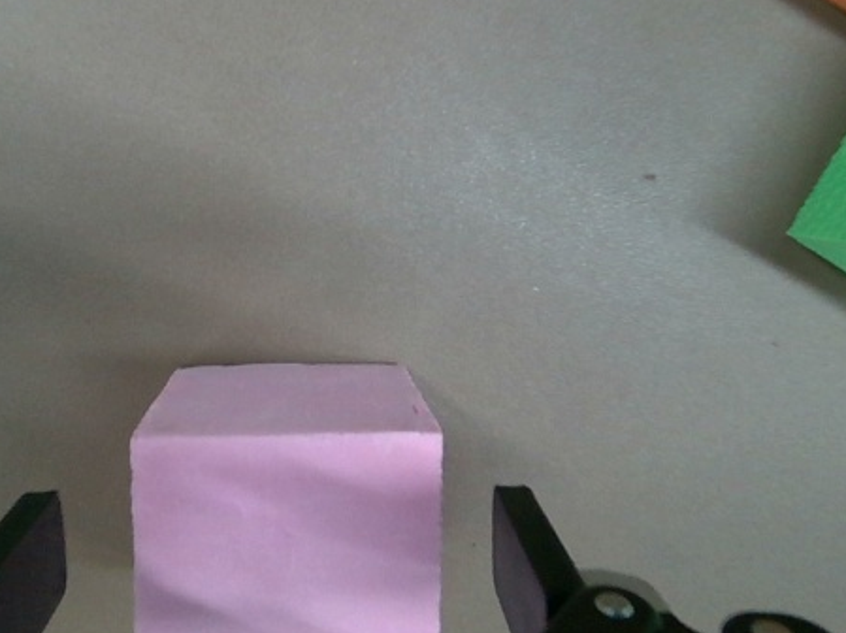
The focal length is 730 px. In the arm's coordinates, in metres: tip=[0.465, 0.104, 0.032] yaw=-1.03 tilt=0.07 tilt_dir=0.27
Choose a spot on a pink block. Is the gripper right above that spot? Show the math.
Pink block: pixel (289, 519)
Spot straight below the gripper: (278, 503)
Gap right in the picture ≈ 0.003 m
Gap up in the picture ≈ 0.007 m (as if seen from straight overhead; perspective puts the point's pixel below the landing spot)
Picture right, in the arm's axes = (cos(yaw), sin(yaw)) = (cos(-1.03), sin(-1.03)) = (0.515, -0.857)
Picture up, in the arm's axes = (-sin(yaw), cos(yaw)) = (0.857, 0.515)
Move = gap right · picture right + gap up · picture up = 0.003 · (0.515, -0.857) + 0.007 · (0.857, 0.515) = (0.008, 0.001) m
Target = tip + move = (0.465, 0.104) + (0.008, 0.001) = (0.473, 0.105) m
Distance to move = √(0.008² + 0.001²) = 0.008 m
Lined up (within 0.02 m)? 0.008 < 0.02, so yes
